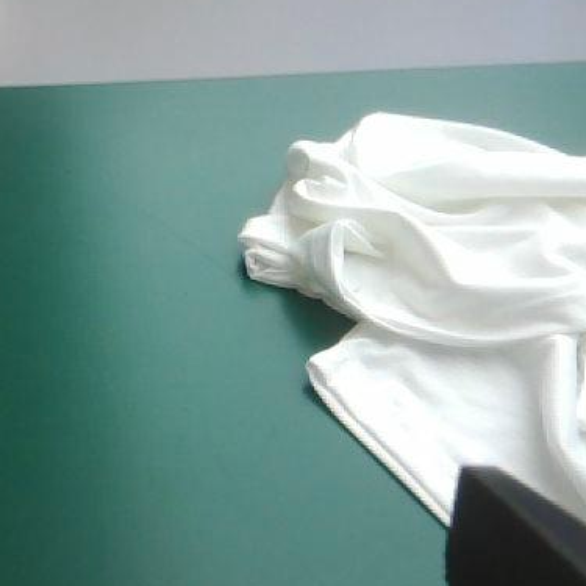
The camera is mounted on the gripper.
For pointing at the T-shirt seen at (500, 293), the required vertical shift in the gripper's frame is down.
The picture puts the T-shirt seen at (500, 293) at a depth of 41.1cm.
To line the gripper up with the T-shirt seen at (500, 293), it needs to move 17.0cm to the right.
